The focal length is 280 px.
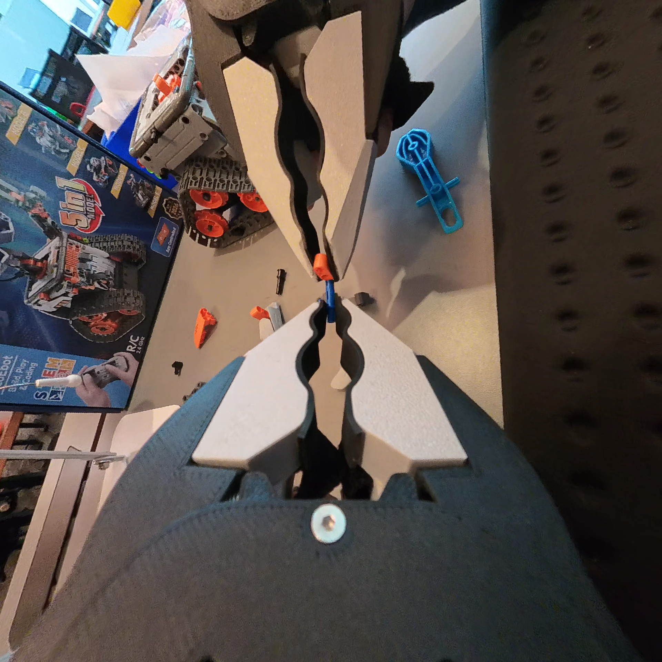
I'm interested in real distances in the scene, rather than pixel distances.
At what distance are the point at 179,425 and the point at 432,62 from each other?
32.3 centimetres

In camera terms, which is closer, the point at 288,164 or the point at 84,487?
the point at 288,164

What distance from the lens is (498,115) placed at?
16.8 cm

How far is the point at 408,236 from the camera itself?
202 mm

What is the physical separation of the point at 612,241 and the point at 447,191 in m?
0.089

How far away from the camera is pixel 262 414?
74 millimetres

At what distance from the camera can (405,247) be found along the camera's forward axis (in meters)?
0.201

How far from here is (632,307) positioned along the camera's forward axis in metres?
0.110

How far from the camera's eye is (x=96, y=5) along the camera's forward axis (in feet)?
11.519

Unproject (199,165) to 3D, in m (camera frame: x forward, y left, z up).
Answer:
(0.267, 0.126, 0.159)

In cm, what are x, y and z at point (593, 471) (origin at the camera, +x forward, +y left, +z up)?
(10.4, -9.8, -5.3)

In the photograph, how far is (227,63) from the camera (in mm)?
124

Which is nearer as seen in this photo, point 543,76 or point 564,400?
point 564,400

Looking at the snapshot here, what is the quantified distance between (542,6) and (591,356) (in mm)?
212

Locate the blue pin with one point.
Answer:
[330, 303]

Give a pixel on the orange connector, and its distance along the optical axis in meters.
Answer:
(322,267), 0.142 meters

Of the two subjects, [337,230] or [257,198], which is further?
[257,198]

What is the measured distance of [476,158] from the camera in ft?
0.616

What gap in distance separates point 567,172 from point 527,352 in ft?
0.300
